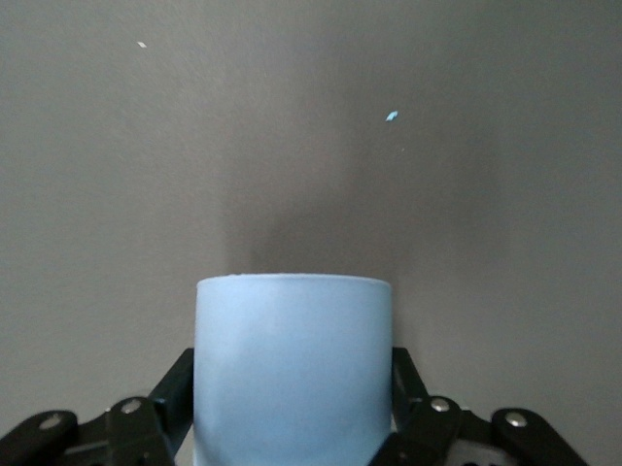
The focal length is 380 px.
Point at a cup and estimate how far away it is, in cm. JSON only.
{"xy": [293, 347], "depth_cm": 11.6}
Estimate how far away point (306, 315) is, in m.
0.117
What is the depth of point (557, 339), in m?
0.214
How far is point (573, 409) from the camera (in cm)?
21.2
